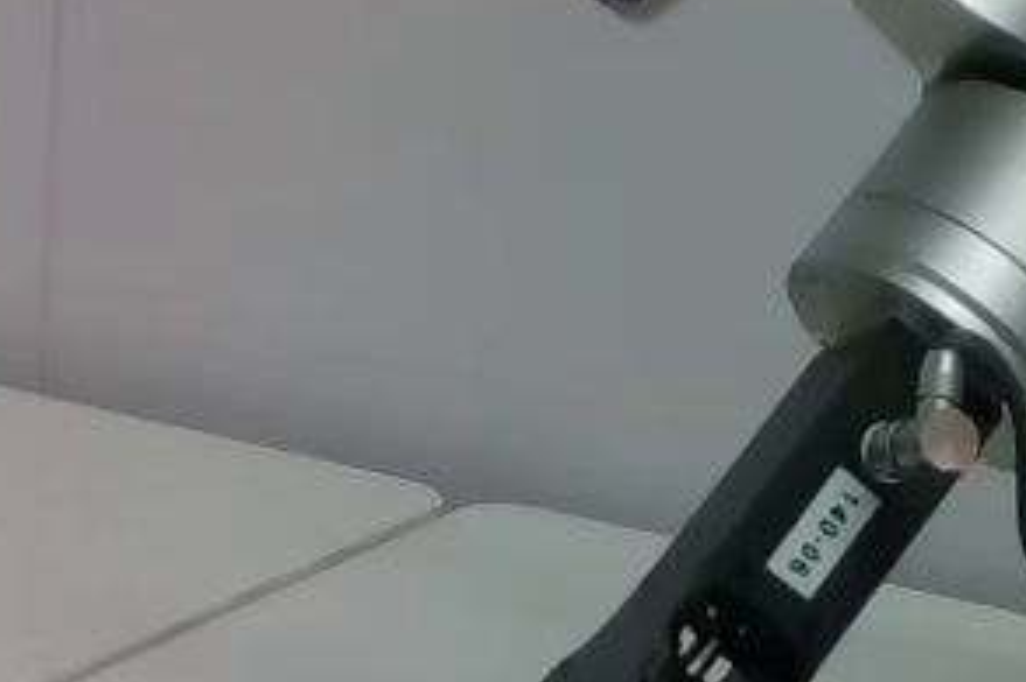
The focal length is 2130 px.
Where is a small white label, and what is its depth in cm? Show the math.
Position in the image: (814, 550)
Opposite edges: (789, 583), (861, 484)
Size in the image = sqrt((861 - 789)**2 + (583 - 484)**2) = 122 px
Actual size ~ 2.2 cm
Depth = focal length * actual size / size in the image = 2130 * 2.2 / 122 = 38.4 cm
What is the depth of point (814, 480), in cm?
37.7
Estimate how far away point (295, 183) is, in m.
0.886
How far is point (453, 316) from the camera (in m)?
0.883
